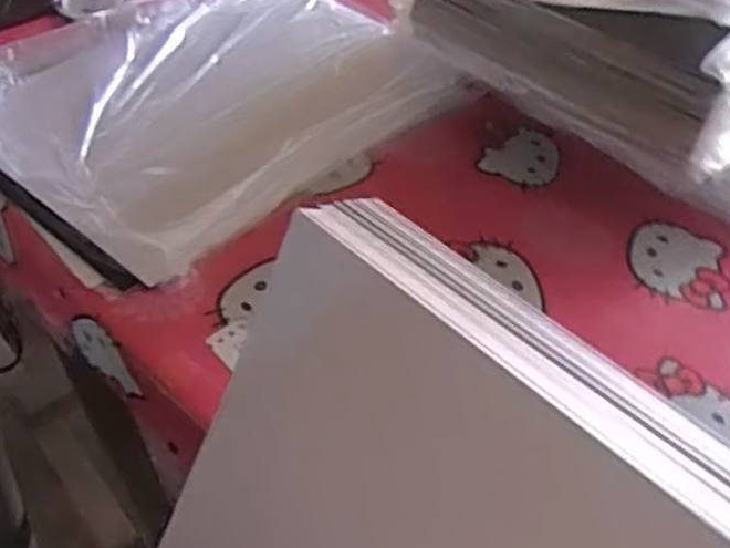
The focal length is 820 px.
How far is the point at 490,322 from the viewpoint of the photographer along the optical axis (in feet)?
1.058

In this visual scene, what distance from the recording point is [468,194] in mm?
644

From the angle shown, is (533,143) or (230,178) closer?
(230,178)

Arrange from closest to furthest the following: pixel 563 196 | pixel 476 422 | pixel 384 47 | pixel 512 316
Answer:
pixel 512 316, pixel 476 422, pixel 563 196, pixel 384 47

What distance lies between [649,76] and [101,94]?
0.419 metres

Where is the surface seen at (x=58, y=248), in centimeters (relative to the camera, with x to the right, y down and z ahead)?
(-20.8, -1.7, 55.0)

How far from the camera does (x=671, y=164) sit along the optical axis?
0.576m

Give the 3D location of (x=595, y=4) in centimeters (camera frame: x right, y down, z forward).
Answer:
(16.7, -19.5, 59.1)

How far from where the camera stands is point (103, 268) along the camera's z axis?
1.775 feet

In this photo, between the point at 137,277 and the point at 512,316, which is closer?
the point at 512,316

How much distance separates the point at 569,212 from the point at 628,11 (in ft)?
0.502

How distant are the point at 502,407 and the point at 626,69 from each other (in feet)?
0.992

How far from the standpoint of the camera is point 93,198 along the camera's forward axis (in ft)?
1.896

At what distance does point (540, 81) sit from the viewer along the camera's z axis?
2.070ft

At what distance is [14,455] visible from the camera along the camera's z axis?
3.675 feet

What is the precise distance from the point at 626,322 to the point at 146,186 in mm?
352

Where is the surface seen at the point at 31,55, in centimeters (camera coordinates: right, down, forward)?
(-28.1, -18.3, 67.7)

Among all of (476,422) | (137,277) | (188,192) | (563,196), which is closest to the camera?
(476,422)

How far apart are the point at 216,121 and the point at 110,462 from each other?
24.84 inches

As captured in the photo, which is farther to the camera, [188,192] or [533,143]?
[533,143]

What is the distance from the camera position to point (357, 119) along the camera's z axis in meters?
0.660

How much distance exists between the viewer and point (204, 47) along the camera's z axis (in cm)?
72.5

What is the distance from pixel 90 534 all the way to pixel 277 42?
0.744 meters
